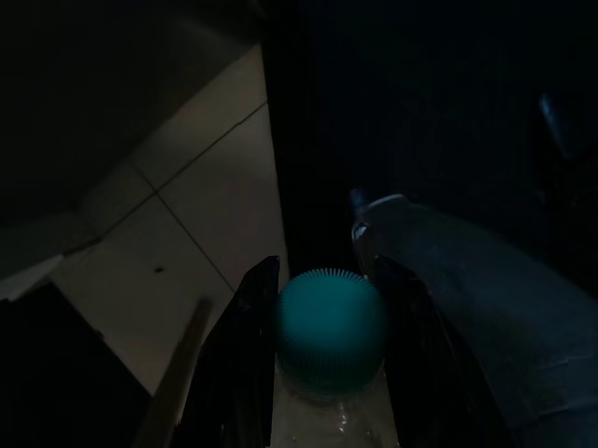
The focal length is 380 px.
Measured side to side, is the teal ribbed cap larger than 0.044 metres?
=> No.
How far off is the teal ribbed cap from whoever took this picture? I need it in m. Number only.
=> 0.082
